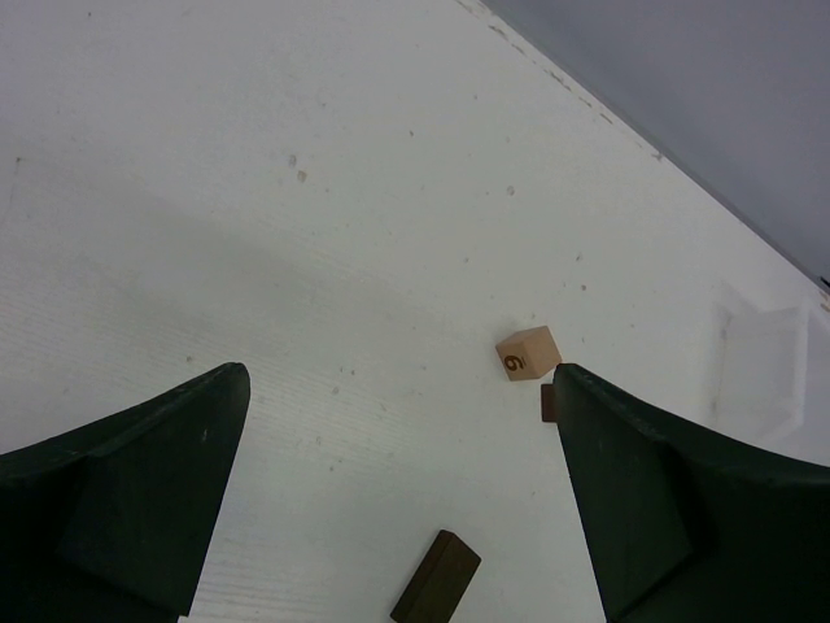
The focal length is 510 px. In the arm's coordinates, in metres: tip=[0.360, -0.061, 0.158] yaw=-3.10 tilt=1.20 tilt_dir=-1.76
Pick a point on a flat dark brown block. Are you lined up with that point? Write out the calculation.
Flat dark brown block: at (437, 576)
Where the gripper would land, going straight down: (257, 431)
Gap right in the image ≈ 0.114 m
Gap up in the image ≈ -0.084 m
Image right, in the arm's axes = (cos(yaw), sin(yaw)) = (cos(-3.10), sin(-3.10)) = (-0.999, -0.042)
Image up, in the arm's axes = (-sin(yaw), cos(yaw)) = (0.042, -0.999)
Move = gap right · image right + gap up · image up = 0.114 · (-0.999, -0.042) + (-0.084) · (0.042, -0.999) = (-0.117, 0.079) m
Target = tip + move = (0.360, -0.061) + (-0.117, 0.079) = (0.243, 0.018) m
Distance to move = √((-0.117)² + 0.079²) = 0.141 m
Lined up (within 0.02 m)? 0.141 ≥ 0.02, so no
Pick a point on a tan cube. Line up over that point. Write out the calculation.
Tan cube: at (528, 352)
Where the gripper would land, going straight down: (257, 431)
Gap right in the image ≈ 0.177 m
Gap up in the image ≈ 0.059 m
Image right, in the arm's axes = (cos(yaw), sin(yaw)) = (cos(-3.10), sin(-3.10)) = (-0.999, -0.042)
Image up, in the arm's axes = (-sin(yaw), cos(yaw)) = (0.042, -0.999)
Move = gap right · image right + gap up · image up = 0.177 · (-0.999, -0.042) + 0.059 · (0.042, -0.999) = (-0.174, -0.066) m
Target = tip + move = (0.360, -0.061) + (-0.174, -0.066) = (0.186, -0.127) m
Distance to move = √((-0.174)² + (-0.066)²) = 0.186 m
Lined up to begin with (within 0.02 m)? 0.186 ≥ 0.02, so no
